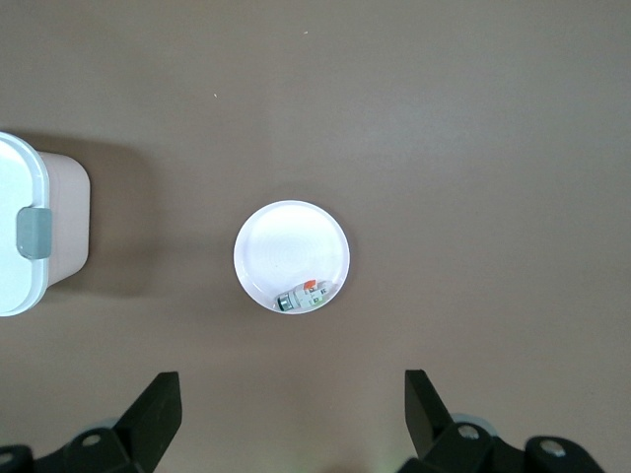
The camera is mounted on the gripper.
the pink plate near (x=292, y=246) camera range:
61.6 centimeters
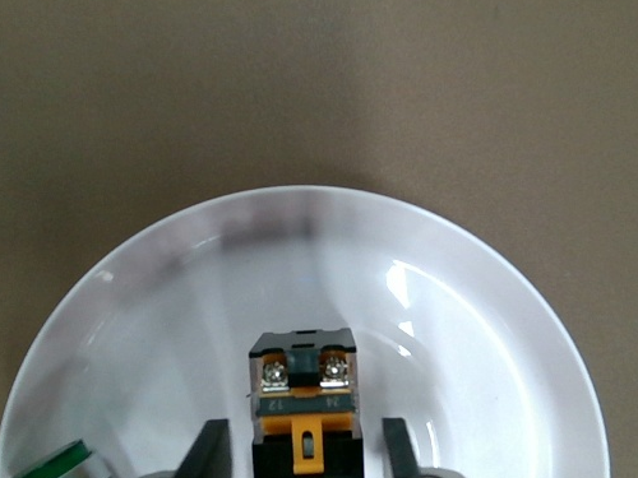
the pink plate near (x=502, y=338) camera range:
15.3 centimeters
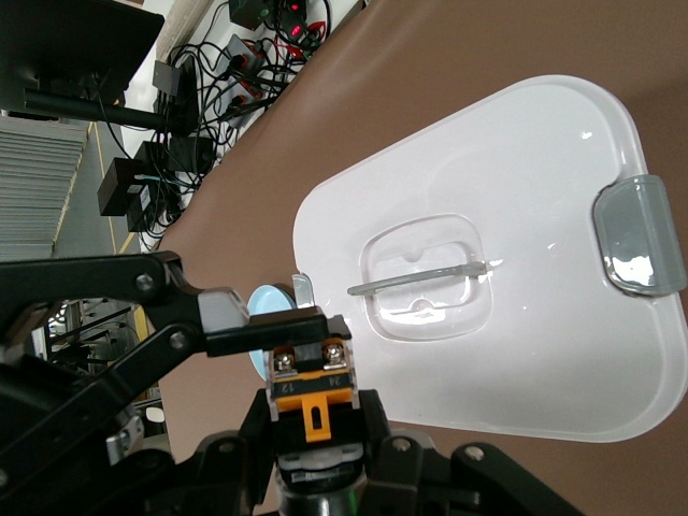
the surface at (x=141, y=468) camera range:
10.5 centimeters
